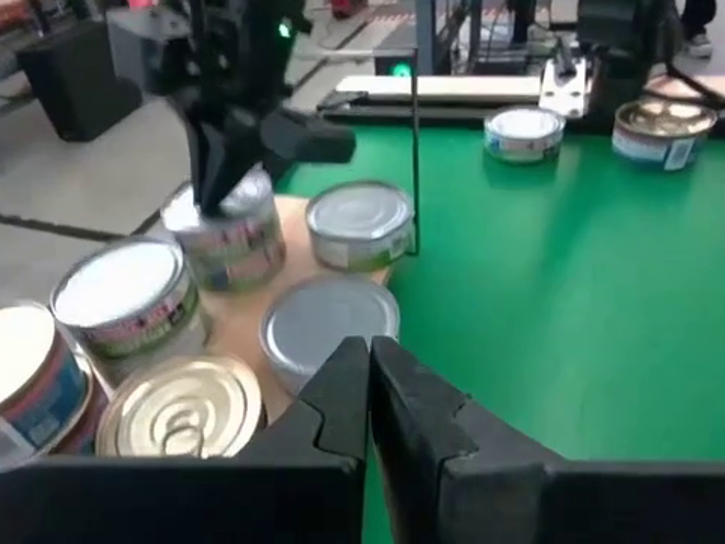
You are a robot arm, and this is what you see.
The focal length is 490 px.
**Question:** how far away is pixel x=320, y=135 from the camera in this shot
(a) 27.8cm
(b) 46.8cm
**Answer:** a

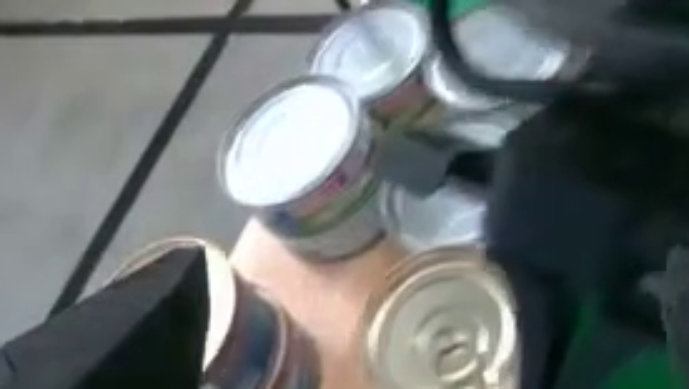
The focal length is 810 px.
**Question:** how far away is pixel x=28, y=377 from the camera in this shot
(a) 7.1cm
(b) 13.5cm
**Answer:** a

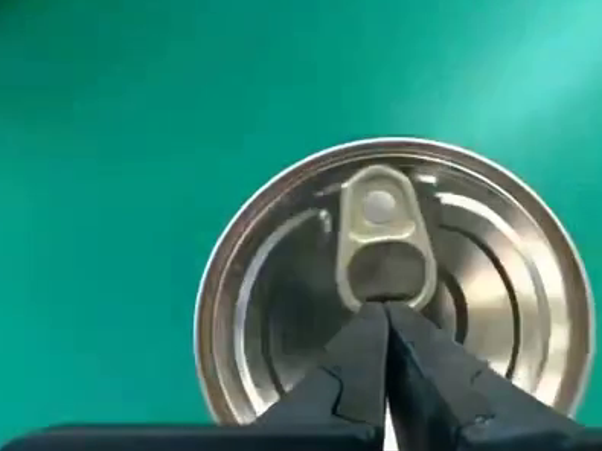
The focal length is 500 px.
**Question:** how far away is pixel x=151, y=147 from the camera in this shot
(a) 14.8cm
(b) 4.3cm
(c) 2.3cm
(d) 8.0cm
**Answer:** a

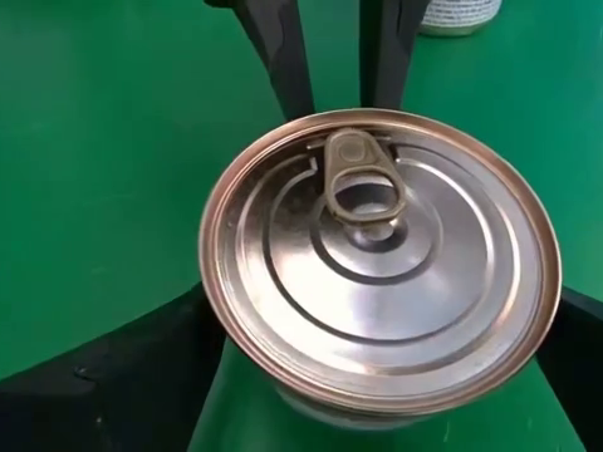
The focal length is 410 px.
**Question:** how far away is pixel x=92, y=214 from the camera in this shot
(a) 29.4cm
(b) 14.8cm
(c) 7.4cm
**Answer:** b

